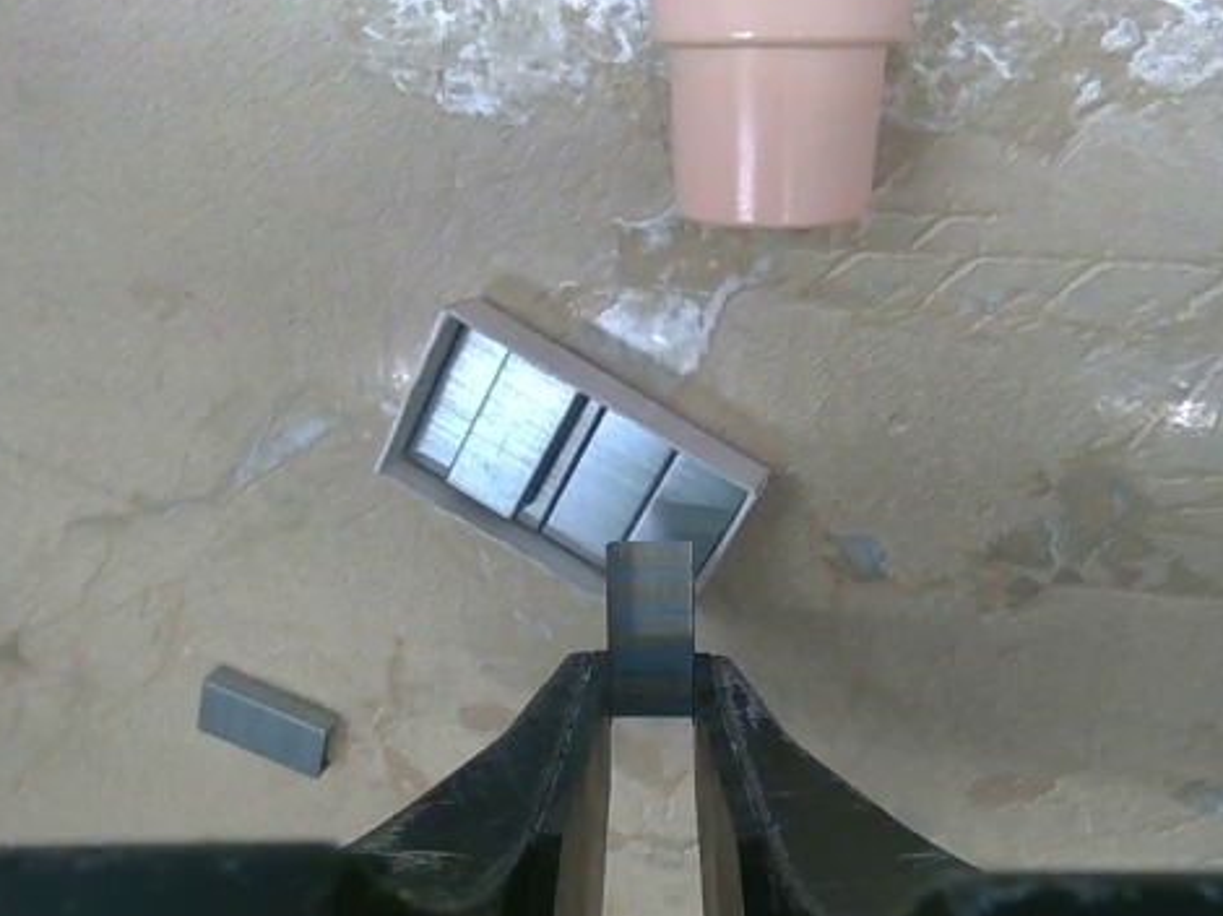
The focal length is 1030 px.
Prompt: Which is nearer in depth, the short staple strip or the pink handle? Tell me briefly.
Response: Looks like the pink handle.

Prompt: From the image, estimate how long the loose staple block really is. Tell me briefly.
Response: close to 0.028 m

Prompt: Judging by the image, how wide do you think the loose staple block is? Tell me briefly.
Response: Close to 0.014 m.

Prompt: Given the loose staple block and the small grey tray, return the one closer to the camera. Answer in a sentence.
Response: It's the small grey tray.

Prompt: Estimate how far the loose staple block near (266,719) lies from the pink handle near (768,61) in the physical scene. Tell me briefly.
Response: Estimated: 0.149 m.

